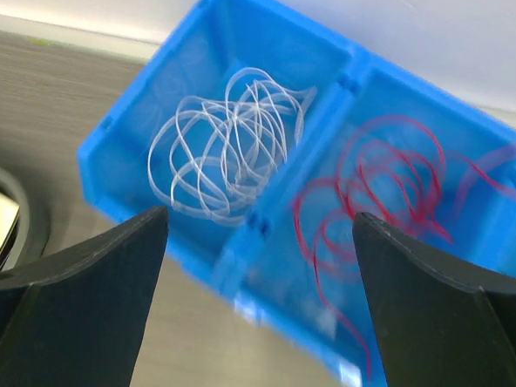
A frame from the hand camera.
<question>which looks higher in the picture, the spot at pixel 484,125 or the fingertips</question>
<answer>the spot at pixel 484,125</answer>
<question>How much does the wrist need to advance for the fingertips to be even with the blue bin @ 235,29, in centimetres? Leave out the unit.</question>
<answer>24.9</answer>
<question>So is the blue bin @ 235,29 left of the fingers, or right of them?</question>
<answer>left</answer>
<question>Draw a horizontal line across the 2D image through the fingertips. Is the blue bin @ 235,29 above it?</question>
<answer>yes</answer>
